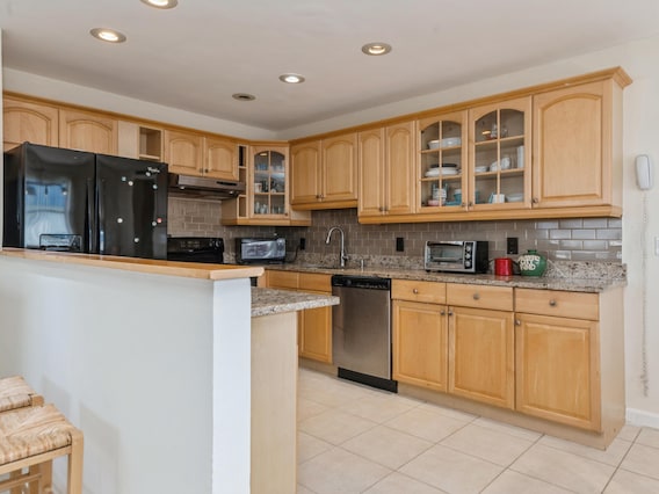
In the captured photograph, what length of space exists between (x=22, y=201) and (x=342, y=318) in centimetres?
230

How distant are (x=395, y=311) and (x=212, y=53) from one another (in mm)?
2177

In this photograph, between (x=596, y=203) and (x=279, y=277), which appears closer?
(x=596, y=203)

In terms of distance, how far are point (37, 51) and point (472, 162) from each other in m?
3.03

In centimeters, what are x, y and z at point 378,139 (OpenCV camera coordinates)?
(41, -90, 381)

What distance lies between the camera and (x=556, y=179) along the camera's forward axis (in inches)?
111

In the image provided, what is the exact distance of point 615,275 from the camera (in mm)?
2842

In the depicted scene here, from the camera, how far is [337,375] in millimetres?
3799

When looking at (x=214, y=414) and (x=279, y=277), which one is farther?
(x=279, y=277)

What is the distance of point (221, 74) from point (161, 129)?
2.82 feet

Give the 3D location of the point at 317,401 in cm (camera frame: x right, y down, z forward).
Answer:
(-8, 109, 322)

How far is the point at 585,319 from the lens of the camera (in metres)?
2.46

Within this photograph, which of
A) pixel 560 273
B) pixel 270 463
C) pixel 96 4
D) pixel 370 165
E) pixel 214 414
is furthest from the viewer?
pixel 370 165

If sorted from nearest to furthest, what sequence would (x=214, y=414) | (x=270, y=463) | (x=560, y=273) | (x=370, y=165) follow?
(x=214, y=414) → (x=270, y=463) → (x=560, y=273) → (x=370, y=165)

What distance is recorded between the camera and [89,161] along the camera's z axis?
3127 millimetres

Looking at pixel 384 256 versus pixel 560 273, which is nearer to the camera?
pixel 560 273

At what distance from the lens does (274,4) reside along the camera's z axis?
241 cm

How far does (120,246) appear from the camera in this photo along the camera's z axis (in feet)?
10.7

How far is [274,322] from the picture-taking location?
1691 mm

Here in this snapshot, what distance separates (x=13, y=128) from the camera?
3157 millimetres

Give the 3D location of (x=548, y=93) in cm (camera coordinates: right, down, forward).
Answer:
(138, -97, 285)

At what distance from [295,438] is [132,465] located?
22.6 inches

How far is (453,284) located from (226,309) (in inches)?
84.0
